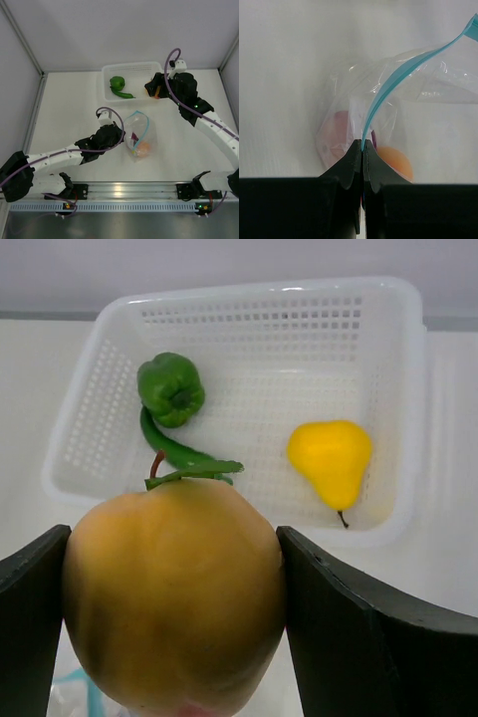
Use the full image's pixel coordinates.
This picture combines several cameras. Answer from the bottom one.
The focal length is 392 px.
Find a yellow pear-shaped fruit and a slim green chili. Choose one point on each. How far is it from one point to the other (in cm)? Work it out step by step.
Yellow pear-shaped fruit: pixel (331, 458), depth: about 35.3 cm
Slim green chili: pixel (181, 450), depth: about 44.9 cm
Offset in the image plane: about 13.7 cm
Depth offset = 44.9 - 35.3 = 9.6 cm
Total distance = sqrt(offset in the image plane^2 + depth offset^2) = sqrt(13.7^2 + 9.6^2) = 16.7 cm
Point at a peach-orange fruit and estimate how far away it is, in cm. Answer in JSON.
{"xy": [174, 587], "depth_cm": 10.3}
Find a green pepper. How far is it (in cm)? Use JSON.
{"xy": [171, 388], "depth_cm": 44.0}
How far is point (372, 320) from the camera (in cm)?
38.6
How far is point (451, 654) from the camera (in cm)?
5.3
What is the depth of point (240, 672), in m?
0.107
